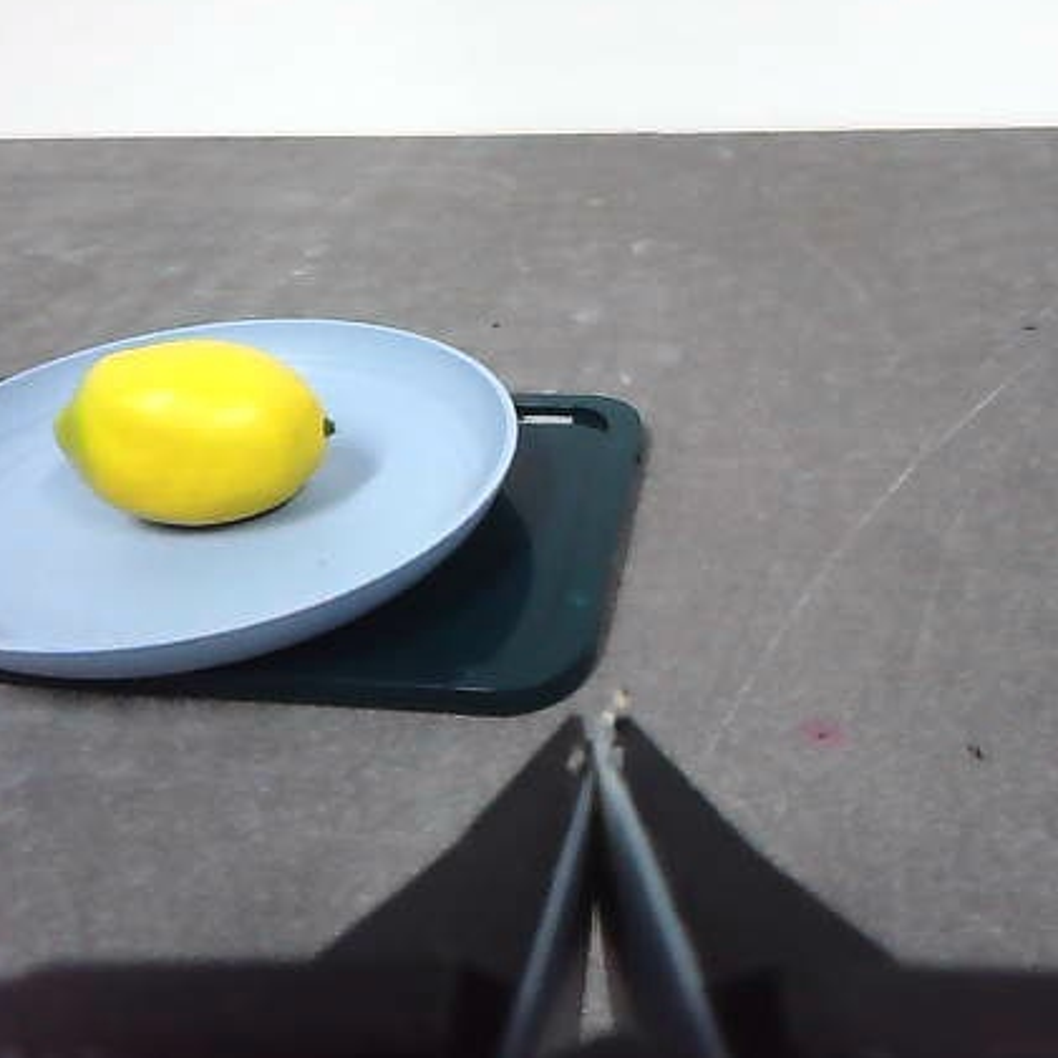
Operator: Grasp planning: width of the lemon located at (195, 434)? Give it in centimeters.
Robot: Roughly 7.5 centimeters
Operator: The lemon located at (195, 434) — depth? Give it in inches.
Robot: Roughly 13.0 inches
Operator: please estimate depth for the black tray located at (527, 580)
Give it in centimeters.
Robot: Roughly 33.8 centimeters
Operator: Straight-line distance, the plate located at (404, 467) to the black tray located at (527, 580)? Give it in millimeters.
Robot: Roughly 69 millimeters
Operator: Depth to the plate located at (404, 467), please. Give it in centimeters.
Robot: Roughly 37.8 centimeters
